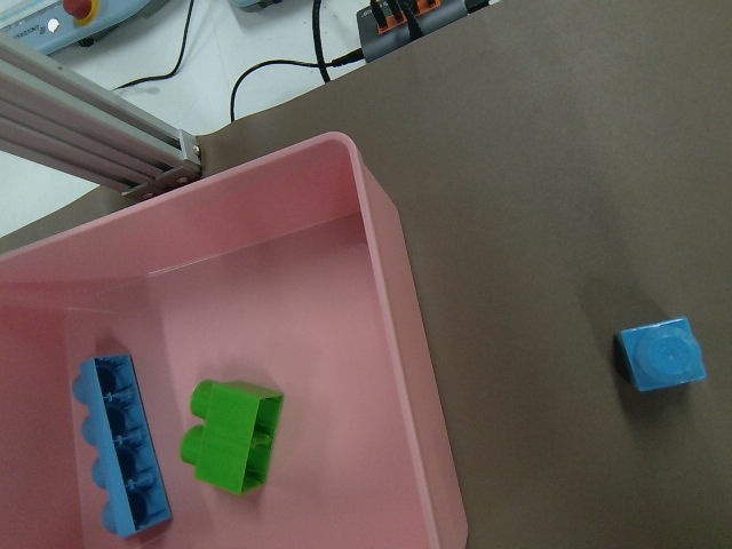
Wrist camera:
depth reading for the surface at (404, 309) = 28.8 cm
the surface at (534, 105) observed depth = 33.7 cm
the surface at (400, 345) distance from lens = 25.2 cm
